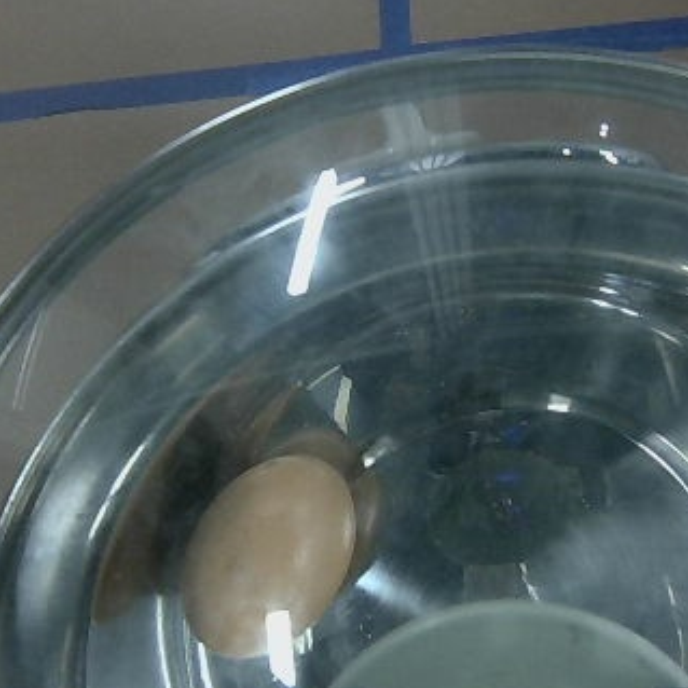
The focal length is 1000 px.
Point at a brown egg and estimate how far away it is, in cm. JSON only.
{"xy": [270, 546], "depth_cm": 28.8}
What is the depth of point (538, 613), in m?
0.160
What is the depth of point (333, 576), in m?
0.296
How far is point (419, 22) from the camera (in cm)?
32.5
